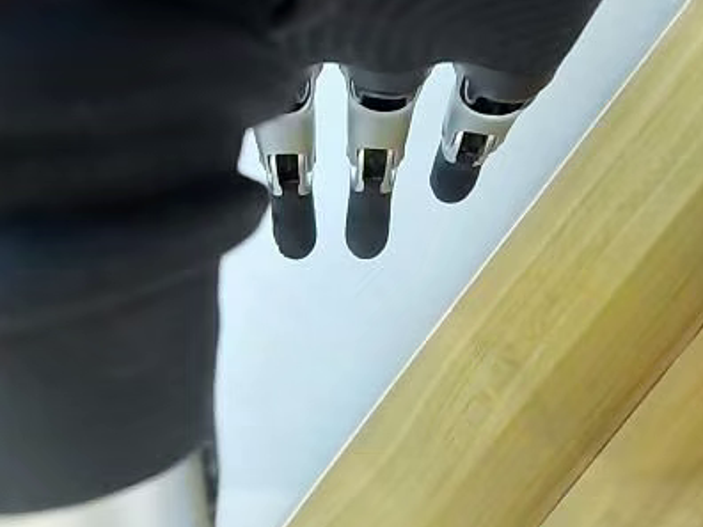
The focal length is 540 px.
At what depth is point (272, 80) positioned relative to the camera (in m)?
0.06

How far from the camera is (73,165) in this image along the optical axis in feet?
0.14

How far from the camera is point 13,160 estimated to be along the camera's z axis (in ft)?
0.13

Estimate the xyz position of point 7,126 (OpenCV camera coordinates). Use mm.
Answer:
(-25, -10, 39)

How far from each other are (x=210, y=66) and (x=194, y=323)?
0.085 feet

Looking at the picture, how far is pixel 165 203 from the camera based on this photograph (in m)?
0.05

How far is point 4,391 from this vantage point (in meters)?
0.05

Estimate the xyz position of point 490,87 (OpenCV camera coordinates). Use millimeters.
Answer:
(25, -31, 96)

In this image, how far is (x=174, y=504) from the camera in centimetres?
6.1

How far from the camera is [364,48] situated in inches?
2.62

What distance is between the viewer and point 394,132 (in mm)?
114

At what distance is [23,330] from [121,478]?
0.066 ft

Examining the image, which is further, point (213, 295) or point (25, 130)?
point (213, 295)

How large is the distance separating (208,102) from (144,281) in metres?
0.02

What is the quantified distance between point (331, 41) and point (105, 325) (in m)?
0.04

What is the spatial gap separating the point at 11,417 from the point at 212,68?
36mm

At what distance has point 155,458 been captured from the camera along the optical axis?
0.06 m

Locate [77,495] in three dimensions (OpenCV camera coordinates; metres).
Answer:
(-0.027, 0.023, 0.053)
